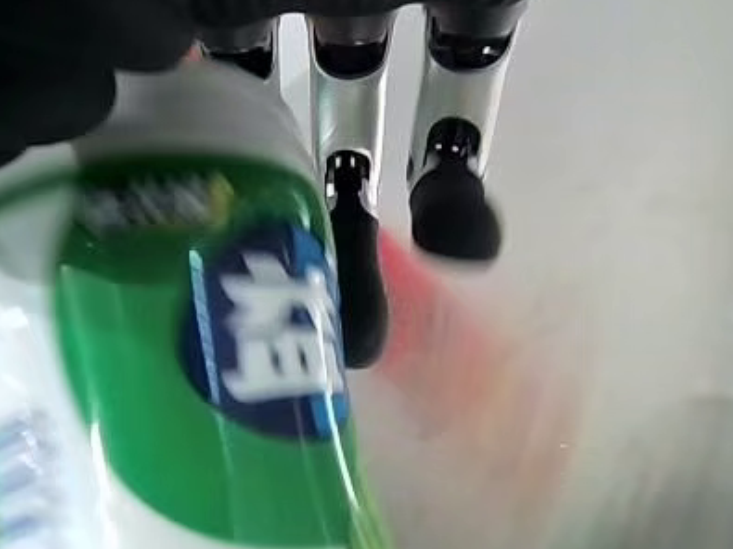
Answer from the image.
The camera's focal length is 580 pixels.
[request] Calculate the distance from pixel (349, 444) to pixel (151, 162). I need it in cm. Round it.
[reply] About 5cm.
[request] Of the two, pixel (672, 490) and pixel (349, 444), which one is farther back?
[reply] Pixel (672, 490).
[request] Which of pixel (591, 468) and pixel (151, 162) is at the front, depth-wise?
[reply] Pixel (151, 162).
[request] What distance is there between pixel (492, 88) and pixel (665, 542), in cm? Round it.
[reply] About 14cm.
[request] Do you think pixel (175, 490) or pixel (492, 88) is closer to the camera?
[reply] Pixel (175, 490).
